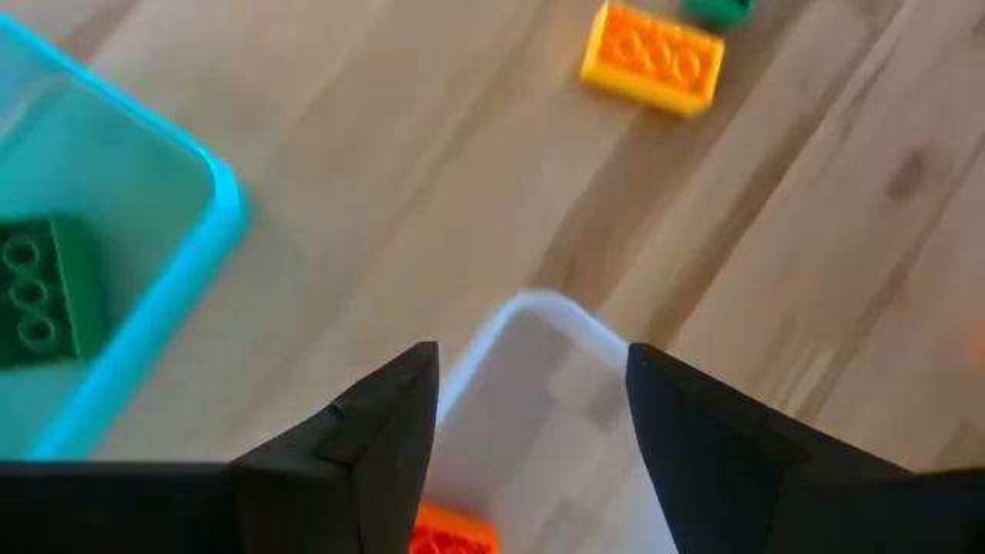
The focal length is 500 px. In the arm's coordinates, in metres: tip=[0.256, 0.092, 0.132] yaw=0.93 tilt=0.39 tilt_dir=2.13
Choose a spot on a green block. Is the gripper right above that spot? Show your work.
Green block: pixel (37, 293)
Spot straight below the gripper: (474, 321)
Offset right in the image ≈ -0.190 m
Offset up in the image ≈ 0.016 m
Image right, in the arm's axes = (cos(yaw), sin(yaw)) = (cos(0.93), sin(0.93)) = (0.598, 0.802)
Image up, in the arm's axes = (-sin(yaw), cos(yaw)) = (-0.802, 0.598)
Move = offset right · image right + offset up · image up = -0.190 · (0.598, 0.802) + 0.016 · (-0.802, 0.598) = (-0.126, -0.143) m
New position = tip + move = (0.256, 0.092) + (-0.126, -0.143) = (0.130, -0.051) m
Length of the move = √((-0.126)² + (-0.143)²) = 0.191 m
Lined up (within 0.02 m)? 0.191 ≥ 0.02, so no
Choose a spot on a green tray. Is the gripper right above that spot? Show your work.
Green tray: pixel (183, 245)
Spot straight below the gripper: (474, 321)
Offset right in the image ≈ -0.139 m
Offset up in the image ≈ 0.038 m
Image right, in the arm's axes = (cos(yaw), sin(yaw)) = (cos(0.93), sin(0.93)) = (0.598, 0.802)
Image up, in the arm's axes = (-sin(yaw), cos(yaw)) = (-0.802, 0.598)
Move = offset right · image right + offset up · image up = -0.139 · (0.598, 0.802) + 0.038 · (-0.802, 0.598) = (-0.114, -0.089) m
New position = tip + move = (0.256, 0.092) + (-0.114, -0.089) = (0.142, 0.003) m
Length of the move = √((-0.114)² + (-0.089)²) = 0.145 m
Lined up (within 0.02 m)? 0.145 ≥ 0.02, so no
